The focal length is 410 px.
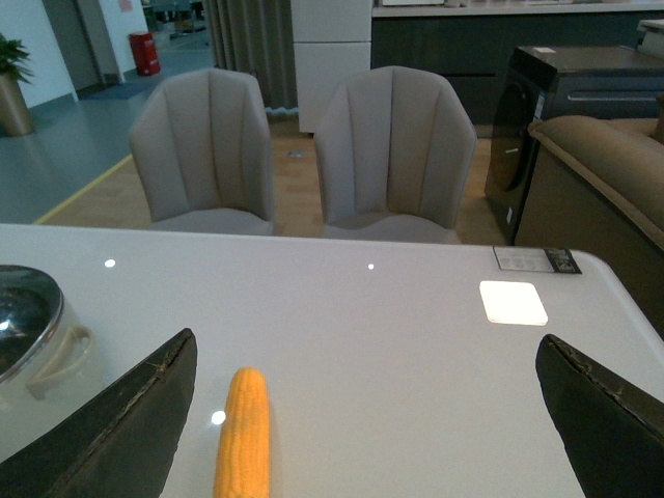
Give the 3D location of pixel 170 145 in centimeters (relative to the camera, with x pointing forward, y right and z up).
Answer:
(127.2, -49.9, 33.5)

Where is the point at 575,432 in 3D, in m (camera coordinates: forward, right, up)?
(0.086, 0.051, -0.038)

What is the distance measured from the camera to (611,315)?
0.622 meters

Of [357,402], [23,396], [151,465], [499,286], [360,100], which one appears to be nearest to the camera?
[151,465]

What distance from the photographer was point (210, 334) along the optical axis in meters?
0.589

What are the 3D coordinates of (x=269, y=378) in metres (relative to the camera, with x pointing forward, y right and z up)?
(0.515, -0.079, -0.155)

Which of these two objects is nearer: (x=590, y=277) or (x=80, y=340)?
(x=80, y=340)

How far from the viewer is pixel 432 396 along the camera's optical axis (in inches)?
19.61

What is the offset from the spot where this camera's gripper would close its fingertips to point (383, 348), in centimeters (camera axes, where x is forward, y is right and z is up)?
(46.8, 6.2, -10.7)

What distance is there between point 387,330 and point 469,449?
199 mm

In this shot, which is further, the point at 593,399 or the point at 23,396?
the point at 23,396

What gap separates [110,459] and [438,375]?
506mm

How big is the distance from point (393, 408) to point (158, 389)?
1.455 feet

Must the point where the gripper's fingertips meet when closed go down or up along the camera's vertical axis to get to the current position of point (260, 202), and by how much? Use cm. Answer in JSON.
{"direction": "up", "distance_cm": 18.9}

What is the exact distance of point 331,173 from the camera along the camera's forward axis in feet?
4.092

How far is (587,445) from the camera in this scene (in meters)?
0.083

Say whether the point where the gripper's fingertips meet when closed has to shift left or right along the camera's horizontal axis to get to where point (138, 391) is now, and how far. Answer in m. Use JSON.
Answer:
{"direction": "left", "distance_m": 0.044}

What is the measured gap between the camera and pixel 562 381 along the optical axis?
0.294ft

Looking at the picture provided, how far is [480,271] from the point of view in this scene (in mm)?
719

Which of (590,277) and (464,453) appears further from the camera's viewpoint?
(590,277)

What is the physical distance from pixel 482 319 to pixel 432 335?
0.298ft

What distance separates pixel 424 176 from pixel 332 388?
89.0 cm

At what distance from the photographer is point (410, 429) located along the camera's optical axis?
460 millimetres

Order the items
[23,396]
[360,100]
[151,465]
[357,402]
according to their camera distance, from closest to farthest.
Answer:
[151,465]
[23,396]
[357,402]
[360,100]

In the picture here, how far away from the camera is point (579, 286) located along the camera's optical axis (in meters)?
0.681

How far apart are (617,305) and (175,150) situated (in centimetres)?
120.9

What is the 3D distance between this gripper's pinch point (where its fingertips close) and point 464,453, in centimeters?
40.7
